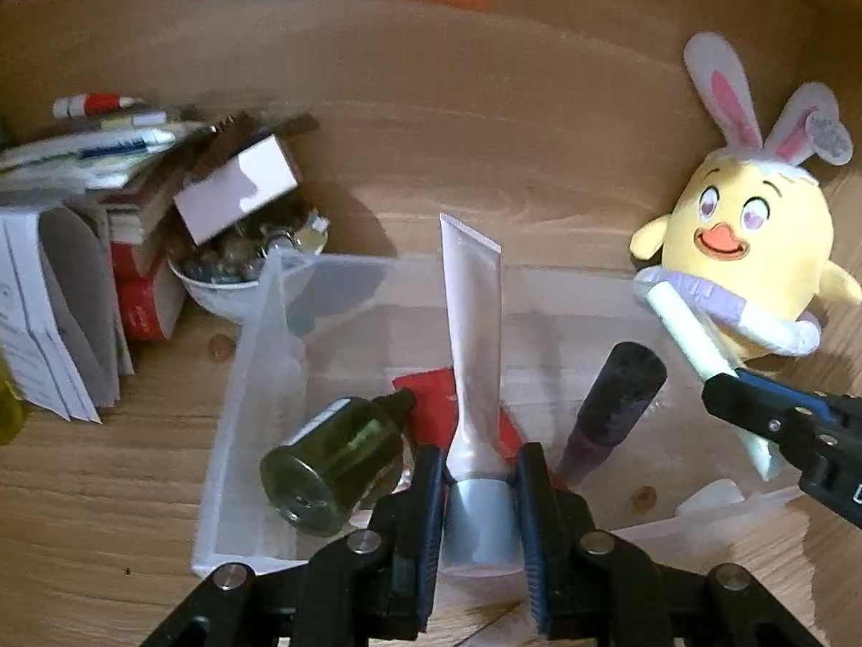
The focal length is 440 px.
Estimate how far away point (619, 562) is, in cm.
6.8
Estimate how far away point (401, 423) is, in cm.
21.2
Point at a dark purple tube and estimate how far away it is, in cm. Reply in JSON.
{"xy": [633, 372], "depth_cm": 17.0}
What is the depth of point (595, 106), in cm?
31.0
